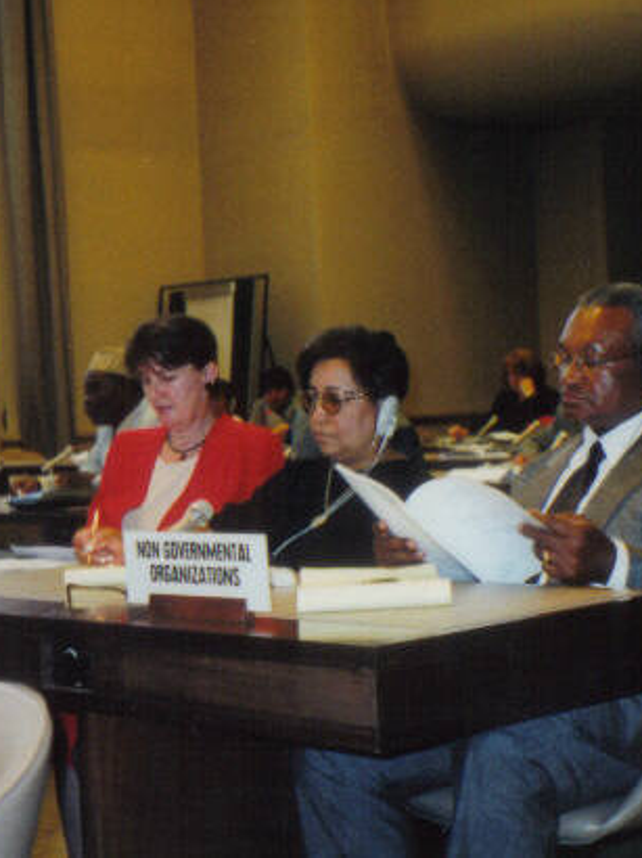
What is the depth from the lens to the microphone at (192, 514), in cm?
282.4
